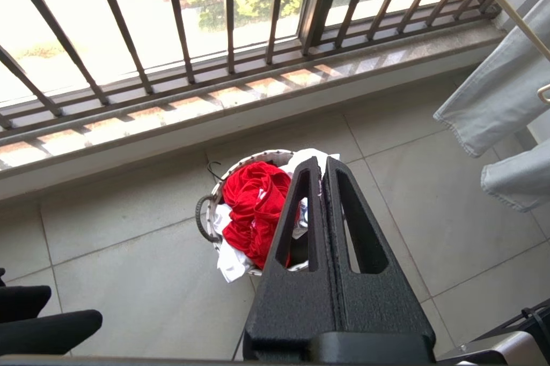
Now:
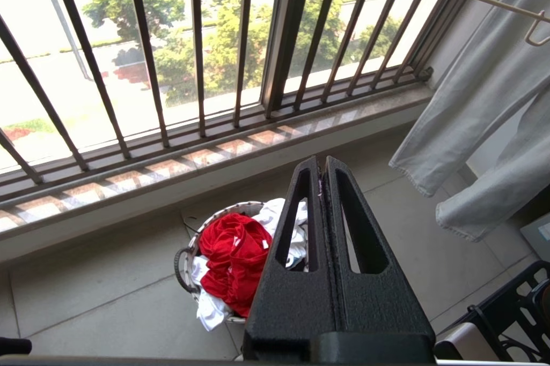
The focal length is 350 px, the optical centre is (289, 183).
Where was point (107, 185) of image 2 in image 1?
[129, 121]
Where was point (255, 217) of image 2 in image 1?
[283, 168]
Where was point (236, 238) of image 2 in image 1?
[261, 191]
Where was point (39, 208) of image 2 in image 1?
[61, 142]
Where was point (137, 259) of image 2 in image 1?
[161, 198]
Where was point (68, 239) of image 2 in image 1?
[93, 173]
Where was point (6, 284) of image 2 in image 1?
[36, 212]
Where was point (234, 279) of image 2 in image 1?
[257, 234]
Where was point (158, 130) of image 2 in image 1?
[181, 63]
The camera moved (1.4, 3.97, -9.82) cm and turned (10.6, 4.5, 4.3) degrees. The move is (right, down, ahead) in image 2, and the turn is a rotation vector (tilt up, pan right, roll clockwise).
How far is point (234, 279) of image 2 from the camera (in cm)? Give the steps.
Same point in image 1: (257, 234)
Lens distortion: small
Without the rotation = (257, 234) rotated by (-10.6, -4.5, -4.3) degrees = (233, 307)
Shift in y = 307 - 279 = 28 px
Pixels from centre = 307 - 183 = 124 px
Depth = (focal length × move down - pixels from centre × move ahead) / shift = (350 × 3.97 - 124 × (-9.82)) / 28 = (1389.5 - (-1217.68)) / 28 = 2607.18 / 28 = 93.1 cm
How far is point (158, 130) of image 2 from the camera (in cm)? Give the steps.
Same point in image 1: (181, 63)
Lens distortion: small
Without the rotation = (181, 63) rotated by (-10.6, -4.5, -4.3) degrees = (149, 139)
Shift in x = 149 - 158 = -9 px, too small to triangulate
Depth by eye ≈ 118.1 cm
